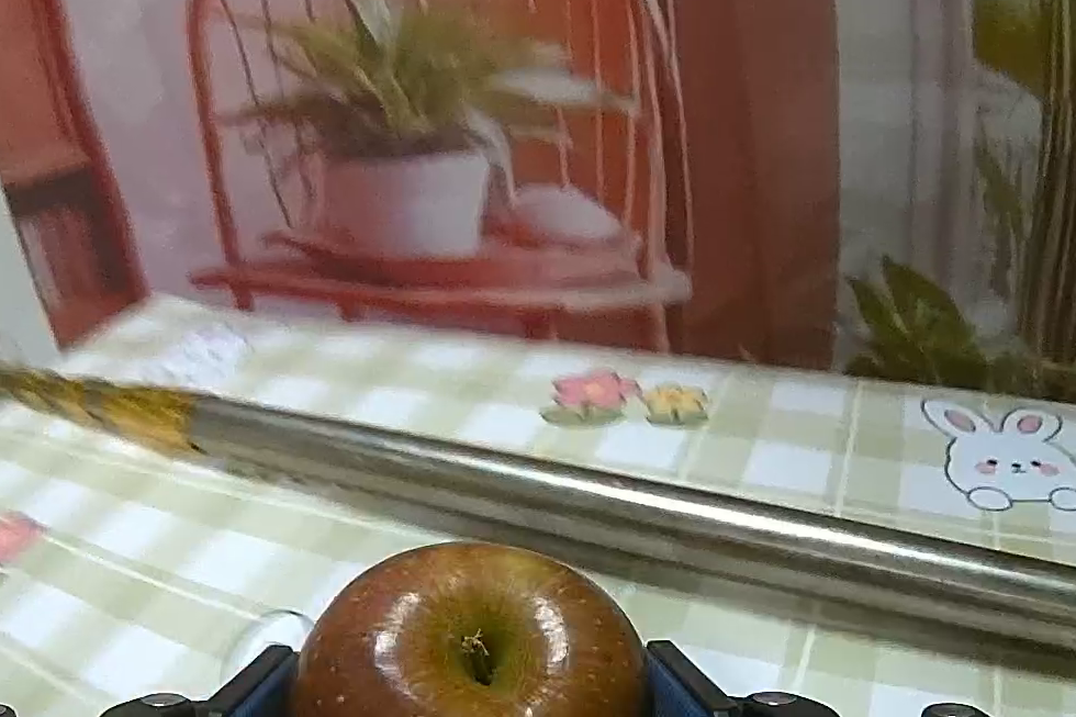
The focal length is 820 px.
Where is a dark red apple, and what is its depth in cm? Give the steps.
Position in the image: (473, 684)
Opposite edges: (291, 706), (643, 706)
Size in the image = 643 - 291 = 352 px
Physical size ~ 5.5 cm
Depth = focal length * physical size / size in the image = 820 * 5.5 / 352 = 12.8 cm
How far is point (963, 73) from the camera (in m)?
0.414
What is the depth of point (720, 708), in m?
0.106
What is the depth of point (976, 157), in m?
0.442
